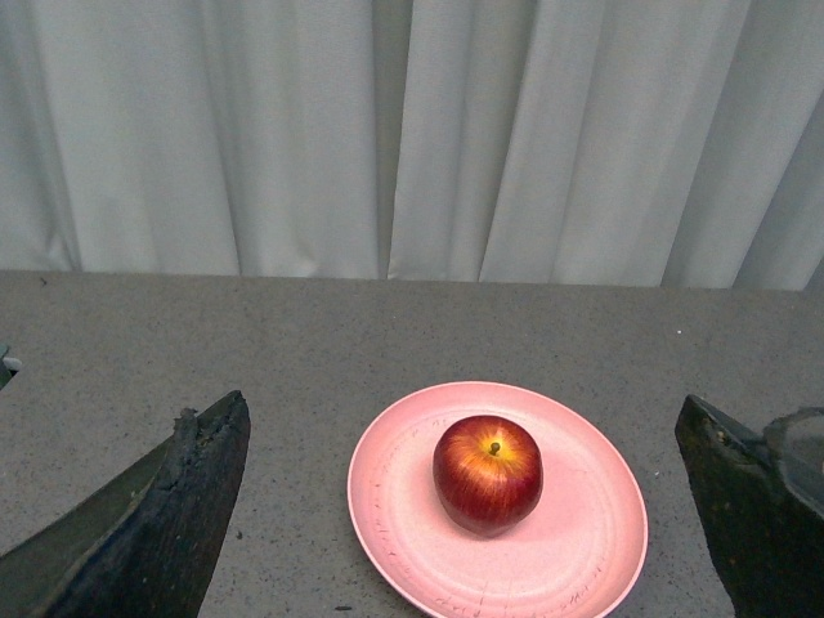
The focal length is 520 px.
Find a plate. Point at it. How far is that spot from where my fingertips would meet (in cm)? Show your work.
Where the fingertips would meet: pixel (463, 409), depth ≈ 10.2 cm
Plate: pixel (571, 560), depth ≈ 36.5 cm
Ahead = object depth - fingertip depth = 36.5 - 10.2 = 26.3 cm
Right of the fingertips ≈ 10.4 cm
Down from the fingertips ≈ 15.6 cm
Straight-line distance = sqrt(ahead^2 + right^2 + down^2) = sqrt(26.3^2 + 10.4^2 + 15.6^2) = 32.3 cm
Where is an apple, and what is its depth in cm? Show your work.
Position in the image: (487, 469)
Edges: (487, 415), (487, 536)
Apparent span = 536 - 415 = 121 px
True span ≈ 8.5 cm
Distance = focal length * true span / apparent span = 520 * 8.5 / 121 = 36.5 cm
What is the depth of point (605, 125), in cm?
60.6
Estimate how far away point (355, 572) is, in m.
0.36
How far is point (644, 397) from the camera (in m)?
0.54
